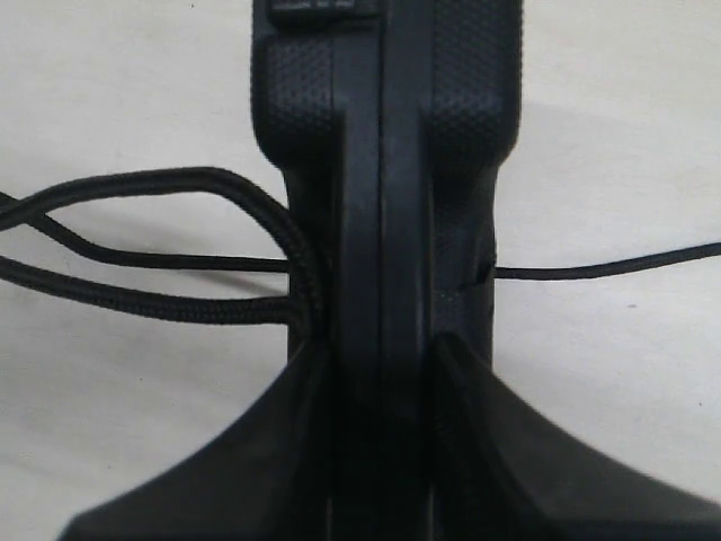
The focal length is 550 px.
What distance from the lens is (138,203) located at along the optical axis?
0.341 m

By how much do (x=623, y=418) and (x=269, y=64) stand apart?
284 millimetres

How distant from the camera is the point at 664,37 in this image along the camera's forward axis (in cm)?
31.0

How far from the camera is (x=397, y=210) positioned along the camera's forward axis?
109 mm

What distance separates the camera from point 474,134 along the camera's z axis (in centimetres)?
11.1

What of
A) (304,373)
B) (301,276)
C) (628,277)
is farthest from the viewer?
(628,277)

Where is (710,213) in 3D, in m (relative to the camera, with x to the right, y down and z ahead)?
(0.190, -0.016, 0.303)

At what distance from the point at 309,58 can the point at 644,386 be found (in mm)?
278

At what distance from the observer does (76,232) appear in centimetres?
34.4

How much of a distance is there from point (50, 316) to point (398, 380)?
0.310 metres

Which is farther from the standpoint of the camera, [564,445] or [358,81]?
[358,81]

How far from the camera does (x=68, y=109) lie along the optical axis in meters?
0.347

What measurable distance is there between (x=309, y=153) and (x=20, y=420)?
0.328 meters

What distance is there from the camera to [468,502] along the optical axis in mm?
86

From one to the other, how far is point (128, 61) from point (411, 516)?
1.068 feet

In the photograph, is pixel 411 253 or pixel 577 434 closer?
pixel 411 253

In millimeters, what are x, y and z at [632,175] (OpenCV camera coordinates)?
(151, -37, 309)

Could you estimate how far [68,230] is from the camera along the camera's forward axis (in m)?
0.345

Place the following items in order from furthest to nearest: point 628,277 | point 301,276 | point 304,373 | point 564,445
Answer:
point 628,277, point 301,276, point 304,373, point 564,445

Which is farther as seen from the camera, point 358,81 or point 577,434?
point 577,434

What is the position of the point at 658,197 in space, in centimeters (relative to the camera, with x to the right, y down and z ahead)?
(16.4, -2.4, 30.7)

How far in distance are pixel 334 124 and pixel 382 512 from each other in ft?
0.250

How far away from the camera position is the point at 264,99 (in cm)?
11.3
